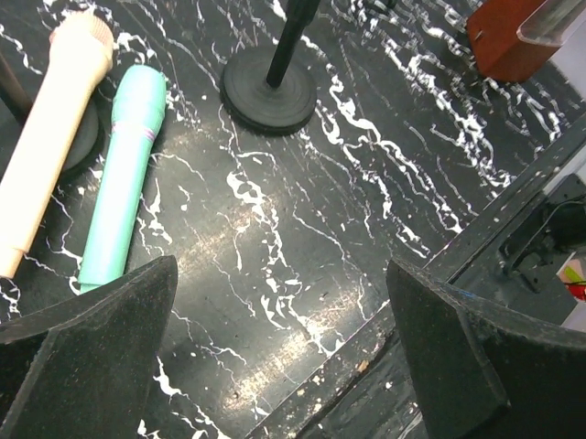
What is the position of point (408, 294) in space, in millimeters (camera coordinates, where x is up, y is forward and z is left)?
(-25, 125, -43)

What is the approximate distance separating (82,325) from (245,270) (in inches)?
10.25

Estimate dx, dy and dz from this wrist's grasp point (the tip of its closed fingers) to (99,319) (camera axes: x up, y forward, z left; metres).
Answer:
(-0.006, -0.062, 0.044)

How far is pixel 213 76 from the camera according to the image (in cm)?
39.2

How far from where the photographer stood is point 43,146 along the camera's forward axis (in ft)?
0.904

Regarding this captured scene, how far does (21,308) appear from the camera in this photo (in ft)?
0.921

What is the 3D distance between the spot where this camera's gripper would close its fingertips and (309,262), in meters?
0.213

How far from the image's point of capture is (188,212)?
0.341 meters

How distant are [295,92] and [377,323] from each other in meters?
0.262

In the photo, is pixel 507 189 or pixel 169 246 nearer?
pixel 169 246

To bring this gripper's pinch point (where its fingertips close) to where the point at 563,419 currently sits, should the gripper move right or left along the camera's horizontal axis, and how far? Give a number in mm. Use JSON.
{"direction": "right", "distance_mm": 49}

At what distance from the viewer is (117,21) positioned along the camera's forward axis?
14.92 inches

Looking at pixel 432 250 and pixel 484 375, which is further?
pixel 432 250

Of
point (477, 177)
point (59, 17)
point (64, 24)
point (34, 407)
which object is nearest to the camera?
point (34, 407)

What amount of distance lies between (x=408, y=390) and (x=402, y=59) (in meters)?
0.410

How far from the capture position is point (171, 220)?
334 mm

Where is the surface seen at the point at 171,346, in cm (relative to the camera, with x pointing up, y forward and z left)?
(-10.5, 30.3, 9.7)

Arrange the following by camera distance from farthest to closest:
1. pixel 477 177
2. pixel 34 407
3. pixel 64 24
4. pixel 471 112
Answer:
1. pixel 471 112
2. pixel 477 177
3. pixel 64 24
4. pixel 34 407

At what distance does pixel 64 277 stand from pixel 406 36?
512mm

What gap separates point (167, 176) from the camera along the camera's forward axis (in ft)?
1.132

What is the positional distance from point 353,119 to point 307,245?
17.1cm

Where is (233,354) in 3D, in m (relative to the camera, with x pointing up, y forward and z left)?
(-0.116, 0.315, 0.046)

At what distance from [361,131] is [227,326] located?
0.269 m

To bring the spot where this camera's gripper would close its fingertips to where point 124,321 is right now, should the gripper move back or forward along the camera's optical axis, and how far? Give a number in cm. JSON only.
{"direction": "back", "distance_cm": 4.8}

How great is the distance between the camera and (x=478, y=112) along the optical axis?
1.628 ft

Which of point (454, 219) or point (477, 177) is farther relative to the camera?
point (477, 177)

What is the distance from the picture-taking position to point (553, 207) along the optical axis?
0.464 meters
